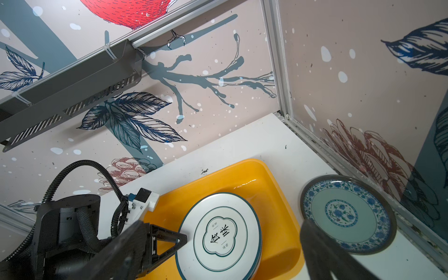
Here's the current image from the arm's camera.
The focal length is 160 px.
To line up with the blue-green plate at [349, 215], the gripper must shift right.
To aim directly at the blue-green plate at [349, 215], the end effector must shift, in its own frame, down.
